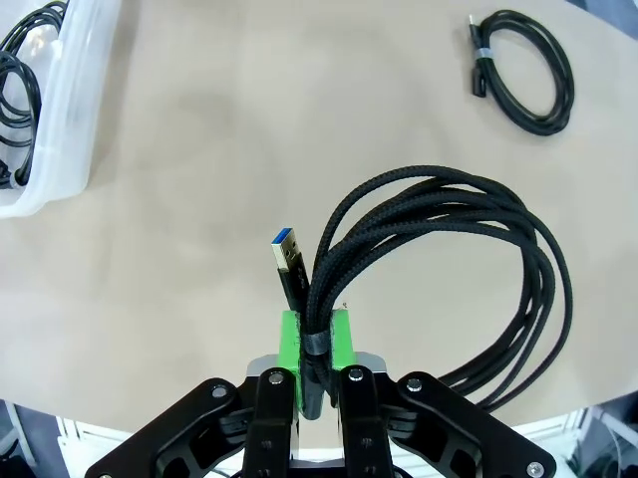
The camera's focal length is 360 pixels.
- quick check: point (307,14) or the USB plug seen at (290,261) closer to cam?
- the USB plug seen at (290,261)
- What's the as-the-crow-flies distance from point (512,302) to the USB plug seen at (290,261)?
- approximately 33.2cm
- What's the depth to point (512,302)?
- approximately 36.9cm
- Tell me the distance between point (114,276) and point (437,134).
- approximately 36.2cm
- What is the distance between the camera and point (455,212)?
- approximately 13.4cm
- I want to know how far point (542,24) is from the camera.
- approximately 34.1cm
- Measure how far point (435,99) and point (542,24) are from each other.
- approximately 21.9cm
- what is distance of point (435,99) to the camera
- approximately 34.1cm
